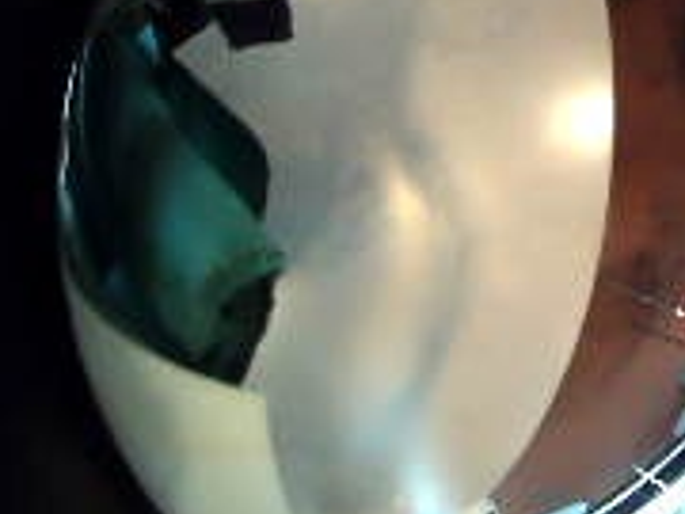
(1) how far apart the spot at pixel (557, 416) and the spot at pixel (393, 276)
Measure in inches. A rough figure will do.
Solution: Around 64 inches, point to point.
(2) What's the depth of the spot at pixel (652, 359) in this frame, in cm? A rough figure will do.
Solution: The depth is 99 centimeters.
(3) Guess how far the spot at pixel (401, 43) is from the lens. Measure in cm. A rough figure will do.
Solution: The spot at pixel (401, 43) sits about 11 centimeters away.
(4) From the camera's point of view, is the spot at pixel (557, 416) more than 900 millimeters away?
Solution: yes
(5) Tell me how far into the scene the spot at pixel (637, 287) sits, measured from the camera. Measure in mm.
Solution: I'd estimate 840 millimeters.
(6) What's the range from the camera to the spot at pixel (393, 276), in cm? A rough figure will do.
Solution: The spot at pixel (393, 276) sits about 15 centimeters away.
